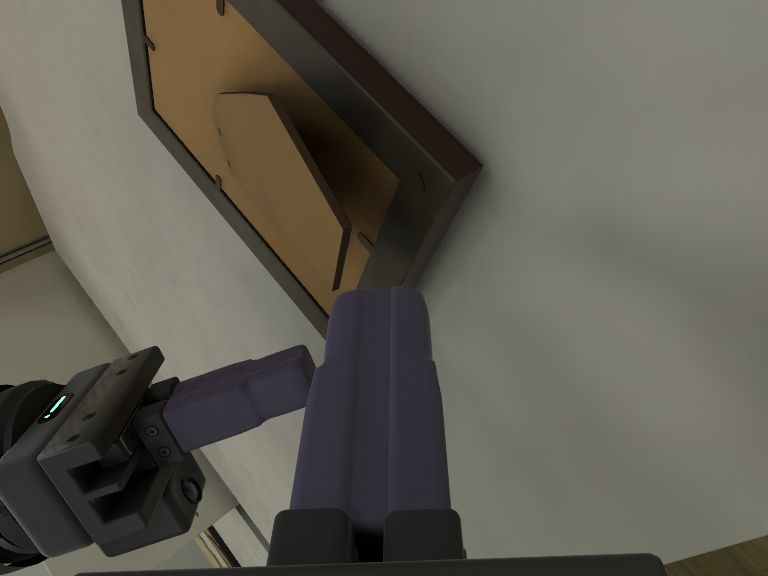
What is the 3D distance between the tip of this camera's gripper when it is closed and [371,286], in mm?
87

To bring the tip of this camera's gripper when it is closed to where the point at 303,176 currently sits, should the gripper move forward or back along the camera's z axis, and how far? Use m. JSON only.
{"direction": "forward", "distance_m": 0.027}

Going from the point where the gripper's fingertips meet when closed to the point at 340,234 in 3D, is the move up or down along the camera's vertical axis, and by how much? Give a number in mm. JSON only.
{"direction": "up", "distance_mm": 20}

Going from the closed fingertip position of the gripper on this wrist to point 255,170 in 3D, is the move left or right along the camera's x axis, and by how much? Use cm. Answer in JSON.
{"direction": "left", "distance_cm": 4.5}

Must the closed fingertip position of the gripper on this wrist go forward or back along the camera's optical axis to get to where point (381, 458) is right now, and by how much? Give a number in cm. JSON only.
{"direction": "back", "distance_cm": 4.0}

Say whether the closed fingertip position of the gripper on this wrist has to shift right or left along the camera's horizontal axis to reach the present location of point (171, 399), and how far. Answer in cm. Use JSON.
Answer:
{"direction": "left", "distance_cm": 7.9}

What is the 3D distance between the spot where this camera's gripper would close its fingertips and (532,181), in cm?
5.7

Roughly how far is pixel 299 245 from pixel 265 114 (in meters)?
0.043

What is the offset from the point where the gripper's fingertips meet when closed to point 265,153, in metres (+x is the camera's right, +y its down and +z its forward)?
(-0.037, -0.049, 0.055)

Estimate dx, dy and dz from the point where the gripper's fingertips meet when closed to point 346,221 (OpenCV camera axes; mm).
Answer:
(-9, -23, 16)

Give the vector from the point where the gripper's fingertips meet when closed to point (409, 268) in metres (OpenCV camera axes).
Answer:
(0.009, -0.013, 0.063)

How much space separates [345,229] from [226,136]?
11.1cm

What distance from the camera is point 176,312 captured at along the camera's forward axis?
0.539 m

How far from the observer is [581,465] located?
7.74 inches

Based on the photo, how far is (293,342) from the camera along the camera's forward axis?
34.6cm

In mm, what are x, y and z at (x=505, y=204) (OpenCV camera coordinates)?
(34, -24, 164)

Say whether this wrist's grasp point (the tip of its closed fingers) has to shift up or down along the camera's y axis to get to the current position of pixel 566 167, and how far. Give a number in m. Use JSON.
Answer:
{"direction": "up", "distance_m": 0.036}

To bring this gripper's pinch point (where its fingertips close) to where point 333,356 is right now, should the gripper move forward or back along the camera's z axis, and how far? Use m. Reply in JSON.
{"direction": "back", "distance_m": 0.021}

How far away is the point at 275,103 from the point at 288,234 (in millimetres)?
52

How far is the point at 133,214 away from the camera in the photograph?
482mm
